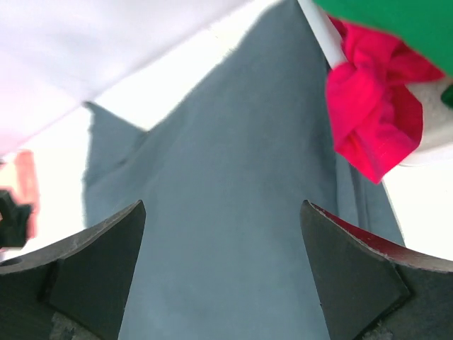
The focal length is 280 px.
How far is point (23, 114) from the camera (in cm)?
63.7
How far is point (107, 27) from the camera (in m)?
0.458
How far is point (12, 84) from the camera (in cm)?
54.0
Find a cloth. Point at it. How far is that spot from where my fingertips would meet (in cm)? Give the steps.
Where the fingertips would meet: pixel (221, 209), depth ≈ 14.9 cm
Cloth: pixel (376, 116), depth ≈ 25.5 cm
Forward = object depth - fingertip depth = 25.5 - 14.9 = 10.6 cm
Right of the fingertips ≈ 14.3 cm
Down from the fingertips ≈ -7.1 cm
Distance = sqrt(forward^2 + right^2 + down^2) = sqrt(10.6^2 + 14.3^2 + (-7.1)^2) = 19.2 cm
